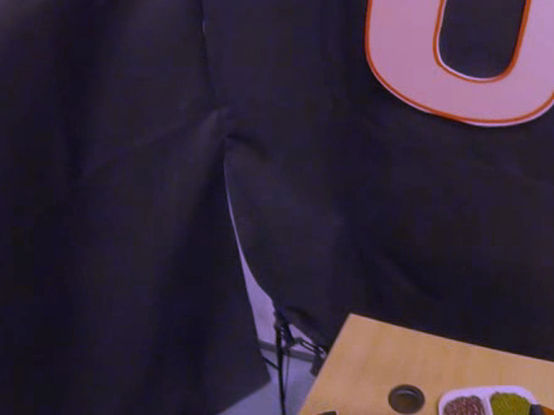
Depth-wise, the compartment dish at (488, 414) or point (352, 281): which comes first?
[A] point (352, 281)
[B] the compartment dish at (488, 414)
B
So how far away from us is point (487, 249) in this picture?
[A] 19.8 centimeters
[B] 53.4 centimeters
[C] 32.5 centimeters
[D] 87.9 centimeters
B
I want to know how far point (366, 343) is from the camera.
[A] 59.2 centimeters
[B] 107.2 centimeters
A
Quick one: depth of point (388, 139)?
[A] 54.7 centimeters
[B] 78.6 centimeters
A
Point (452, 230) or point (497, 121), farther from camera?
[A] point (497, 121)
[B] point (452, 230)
B
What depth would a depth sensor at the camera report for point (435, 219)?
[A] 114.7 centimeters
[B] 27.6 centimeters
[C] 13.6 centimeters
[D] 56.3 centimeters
D
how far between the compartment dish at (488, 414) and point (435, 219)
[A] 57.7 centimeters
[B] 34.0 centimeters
B
